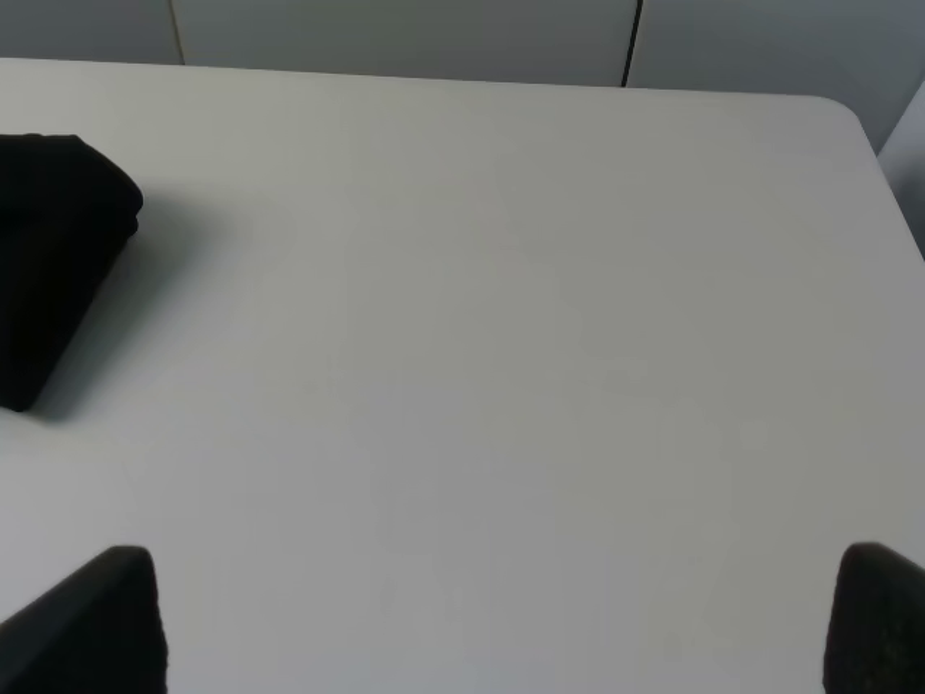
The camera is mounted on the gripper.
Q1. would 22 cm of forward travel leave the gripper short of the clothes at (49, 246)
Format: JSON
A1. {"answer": true}

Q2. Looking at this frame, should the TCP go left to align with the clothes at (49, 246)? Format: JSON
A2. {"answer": true}

